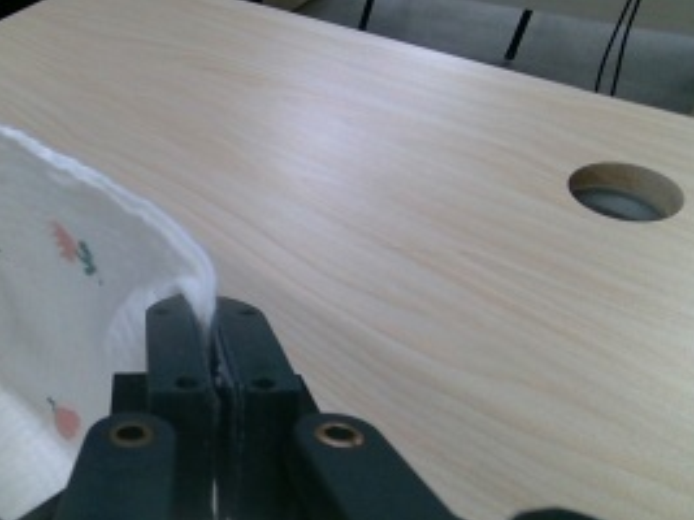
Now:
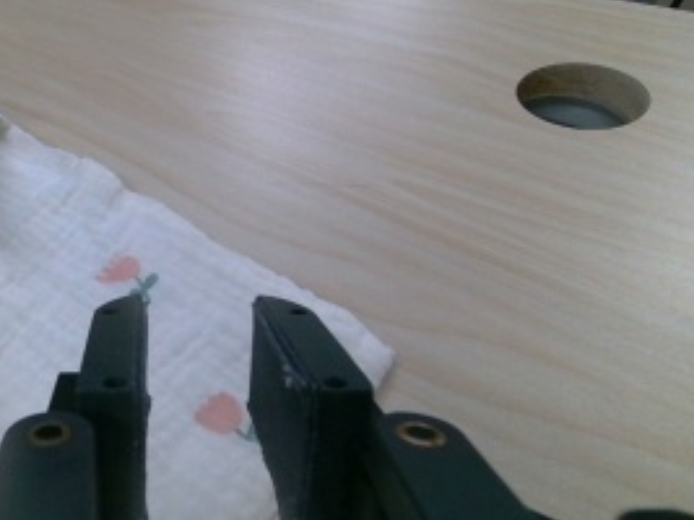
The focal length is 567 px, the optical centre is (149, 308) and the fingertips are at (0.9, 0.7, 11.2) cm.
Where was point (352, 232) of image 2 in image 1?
[423, 290]
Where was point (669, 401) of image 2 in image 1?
[683, 447]
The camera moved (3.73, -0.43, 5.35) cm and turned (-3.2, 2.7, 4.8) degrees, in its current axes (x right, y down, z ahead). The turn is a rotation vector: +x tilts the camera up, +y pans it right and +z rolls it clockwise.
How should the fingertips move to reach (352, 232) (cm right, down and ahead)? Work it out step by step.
In image 1: (423, 290)
Lens distortion: small
With the camera's turn undone = (423, 290) rotated by (3.2, -2.7, -4.8) degrees = (388, 238)
Disparity in x = 388 - 352 = 36 px
Pixels from centre = 388 - 149 = 239 px
Depth = (focal length × move right - pixels from centre × move ahead) / disparity = (567 × 3.73 - 239 × 5.35) / 36 = (2114.91 - 1278.65) / 36 = 836.26 / 36 = 23.2 cm
Right of the camera = (x - centre x) × depth / focal length = (352 - 149) × 23.2 / 567 = 8.3 cm
Down from the camera = (y - centre y) × depth / focal length = (232 - 308) × 23.2 / 567 = -3.1 cm
Offset = (right, down, depth) - fingertips = (8.3, -3.1, 23.2) - (0.9, 0.7, 11.2) = (7.4, -3.8, 12.0) cm
Would closing now pinch that exact spot? no
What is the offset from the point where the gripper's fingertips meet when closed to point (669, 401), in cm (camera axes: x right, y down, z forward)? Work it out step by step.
In image 1: (683, 447)
Lens distortion: small
With the camera's turn undone = (683, 447) rotated by (3.2, -2.7, -4.8) degrees = (638, 367)
Disparity in y = 367 - 401 = -34 px
Pixels from centre = 367 - 308 = 59 px
Depth = (focal length × move down - pixels from centre × move ahead) / disparity = (567 × (-0.43) - 59 × 5.35) / (-34) = (-243.81 - 315.65) / (-34) = -559.46 / (-34) = 16.5 cm
Right of the camera ≈ 15.3 cm
Down from the camera ≈ 2.7 cm
Offset = (right, down, depth) - fingertips = (15.3, 2.7, 16.5) - (0.9, 0.7, 11.2) = (14.4, 2.0, 5.3) cm
Would closing now pinch that exact spot? no
